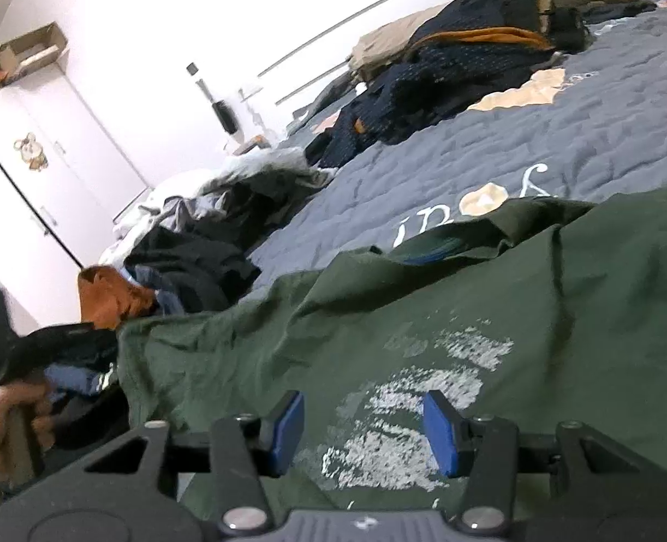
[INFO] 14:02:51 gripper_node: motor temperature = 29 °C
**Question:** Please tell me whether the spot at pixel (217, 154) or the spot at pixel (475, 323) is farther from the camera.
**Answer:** The spot at pixel (217, 154) is deeper.

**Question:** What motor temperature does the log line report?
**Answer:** 29 °C

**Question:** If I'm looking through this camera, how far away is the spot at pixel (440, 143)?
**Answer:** I'd estimate 0.636 metres.

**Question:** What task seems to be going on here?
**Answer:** Handling or sorting clothes

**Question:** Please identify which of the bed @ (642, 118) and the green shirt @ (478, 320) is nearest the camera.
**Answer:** It's the green shirt.

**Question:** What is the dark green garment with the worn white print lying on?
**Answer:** It is lying on the bed with the grey quilted cover.

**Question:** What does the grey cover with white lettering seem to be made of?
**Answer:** Quilted fabric

